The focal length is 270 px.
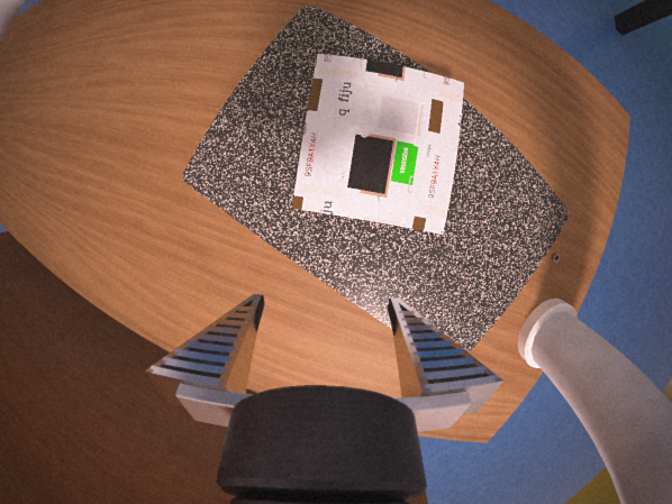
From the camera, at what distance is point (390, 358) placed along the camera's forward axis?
0.922ft

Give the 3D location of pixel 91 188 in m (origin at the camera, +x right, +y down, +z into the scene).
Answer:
(-0.321, -0.086, 0.253)

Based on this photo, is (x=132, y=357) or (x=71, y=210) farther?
(x=132, y=357)

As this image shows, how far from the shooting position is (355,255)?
10.13 inches

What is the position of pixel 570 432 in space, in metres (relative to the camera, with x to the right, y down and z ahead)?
(1.928, 1.461, 1.299)

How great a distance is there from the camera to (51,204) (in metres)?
0.261

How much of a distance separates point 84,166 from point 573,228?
0.625 metres

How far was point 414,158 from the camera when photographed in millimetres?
206

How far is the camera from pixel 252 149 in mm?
239

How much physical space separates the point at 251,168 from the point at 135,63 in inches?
8.99

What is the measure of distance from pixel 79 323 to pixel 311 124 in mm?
687

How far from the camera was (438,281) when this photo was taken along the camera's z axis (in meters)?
0.259

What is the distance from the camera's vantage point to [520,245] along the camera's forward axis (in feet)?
0.810

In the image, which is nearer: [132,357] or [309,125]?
[309,125]

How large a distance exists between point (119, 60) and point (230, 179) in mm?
256

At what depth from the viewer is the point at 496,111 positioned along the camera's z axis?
8.61 inches

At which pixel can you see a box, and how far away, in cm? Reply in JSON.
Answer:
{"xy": [379, 143], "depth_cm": 20.5}

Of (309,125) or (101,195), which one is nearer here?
(309,125)
